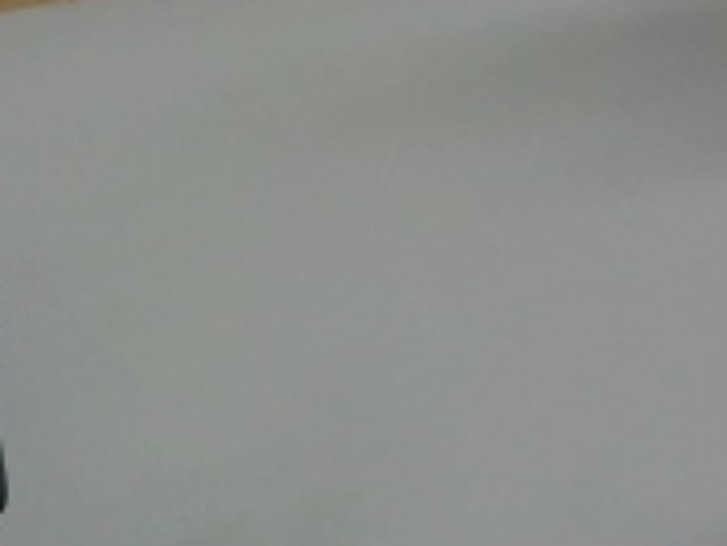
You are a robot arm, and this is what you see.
Which of pixel (96, 371) and pixel (223, 63) is the camera farther from? Reply in plain English. Answer: Measured from the camera, the farther of pixel (96, 371) and pixel (223, 63) is pixel (223, 63).
Which lies at a shorter distance from the camera: pixel (63, 252) or pixel (712, 412)? Reply in plain English. Answer: Between pixel (63, 252) and pixel (712, 412), the one that comes first in depth is pixel (712, 412).
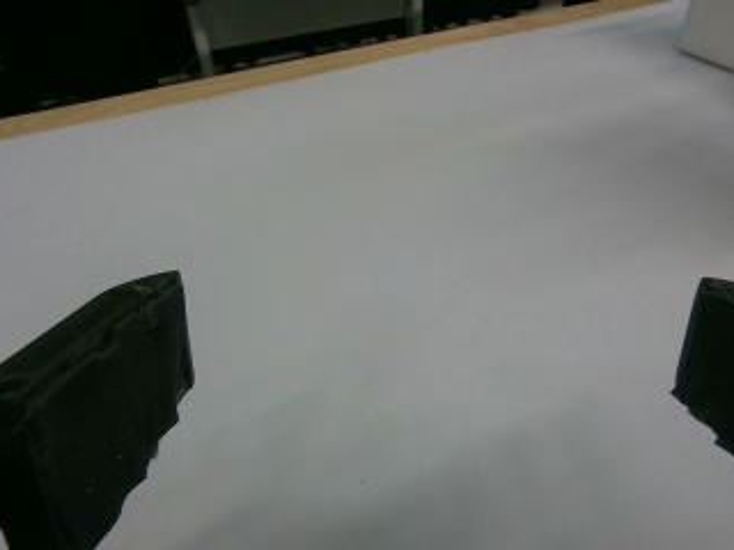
Which of pixel (547, 250) and pixel (592, 331) is the camera farther from? Reply in plain English. Answer: Measured from the camera, the farther of pixel (547, 250) and pixel (592, 331) is pixel (547, 250).
Which lies at a shorter distance from the camera: pixel (510, 292) or pixel (696, 202)? Reply in plain English. Answer: Between pixel (510, 292) and pixel (696, 202), the one that comes first in depth is pixel (510, 292).
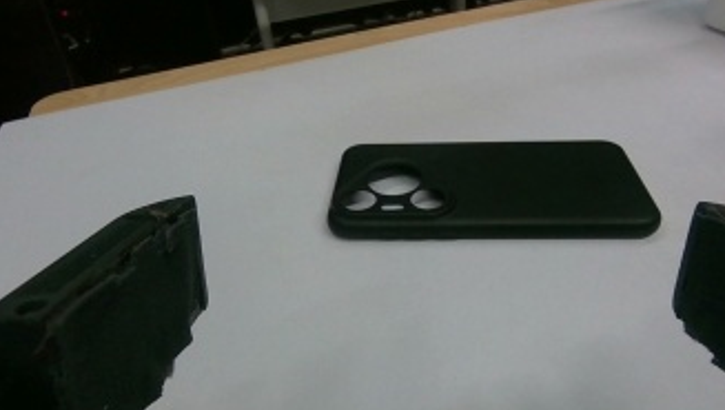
Which of pixel (721, 67) and pixel (340, 318) is the camera farther from? Reply in plain English. Answer: Measured from the camera, the farther of pixel (721, 67) and pixel (340, 318) is pixel (721, 67).
Which lies at a shorter distance from the camera: pixel (307, 258) or pixel (207, 362)? Reply in plain English. Answer: Between pixel (307, 258) and pixel (207, 362), the one that comes first in depth is pixel (207, 362).
